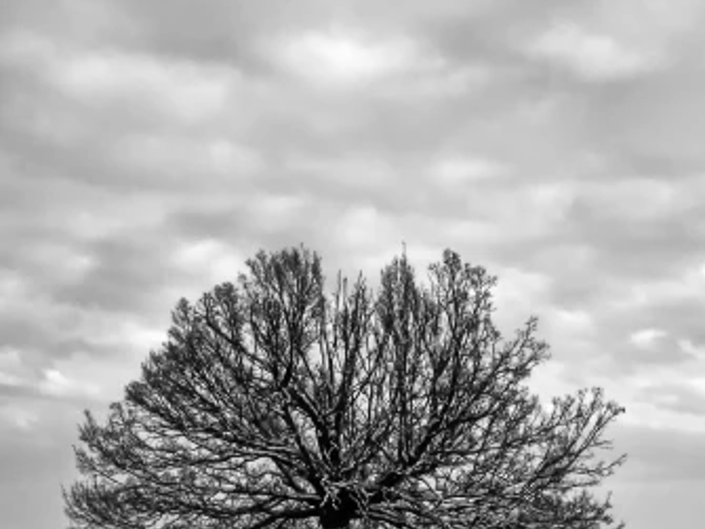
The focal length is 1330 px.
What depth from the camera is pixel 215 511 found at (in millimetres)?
39126

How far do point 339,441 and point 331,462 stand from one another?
67 centimetres

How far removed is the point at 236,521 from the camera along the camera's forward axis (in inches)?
1563

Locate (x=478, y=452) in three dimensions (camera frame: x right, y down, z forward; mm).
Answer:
(3527, 5344, 38454)

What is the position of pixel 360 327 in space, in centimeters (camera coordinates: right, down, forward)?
(22, 192, 4017)

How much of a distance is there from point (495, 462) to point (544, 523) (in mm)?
2212

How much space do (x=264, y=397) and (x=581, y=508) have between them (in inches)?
373

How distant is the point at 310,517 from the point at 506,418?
257 inches

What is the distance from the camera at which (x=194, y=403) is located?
128 feet

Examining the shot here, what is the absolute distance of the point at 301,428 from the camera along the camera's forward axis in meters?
40.2

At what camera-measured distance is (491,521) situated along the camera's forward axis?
38.0 meters

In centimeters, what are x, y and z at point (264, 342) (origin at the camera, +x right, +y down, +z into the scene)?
(-264, 235, 3963)

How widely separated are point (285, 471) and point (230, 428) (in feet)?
7.47

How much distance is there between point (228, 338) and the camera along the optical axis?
130ft

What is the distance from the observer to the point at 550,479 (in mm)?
38272

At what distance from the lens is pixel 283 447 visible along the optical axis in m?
39.1

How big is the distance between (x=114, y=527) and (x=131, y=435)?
2820 mm

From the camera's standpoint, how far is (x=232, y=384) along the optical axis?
39.2 metres
